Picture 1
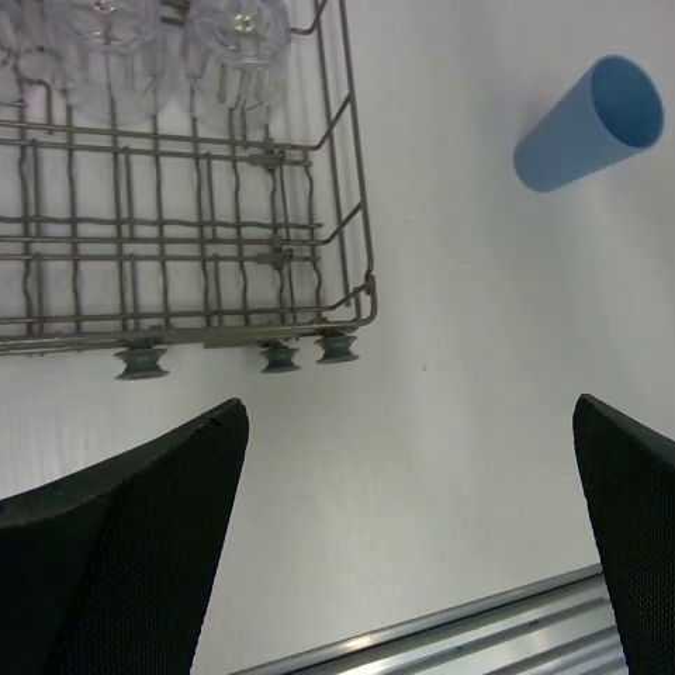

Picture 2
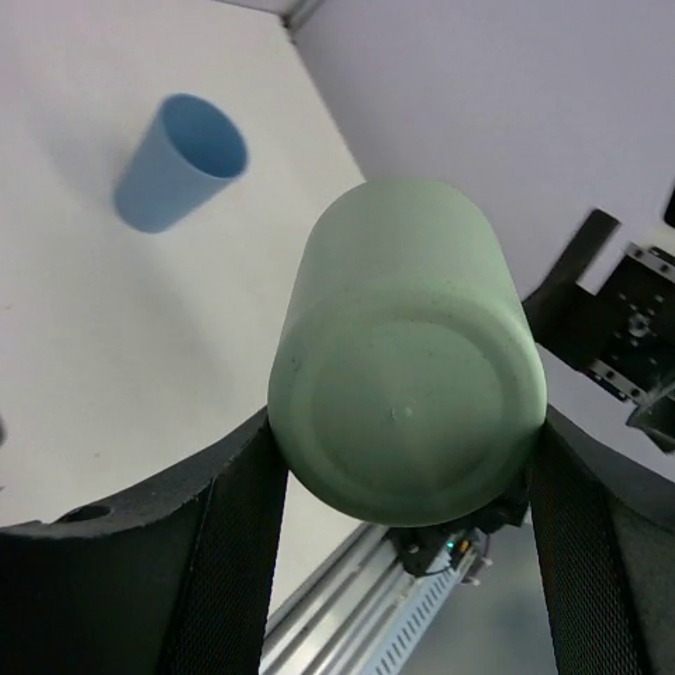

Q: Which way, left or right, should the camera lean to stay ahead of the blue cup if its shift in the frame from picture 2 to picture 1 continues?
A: right
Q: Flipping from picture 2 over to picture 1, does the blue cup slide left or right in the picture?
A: right
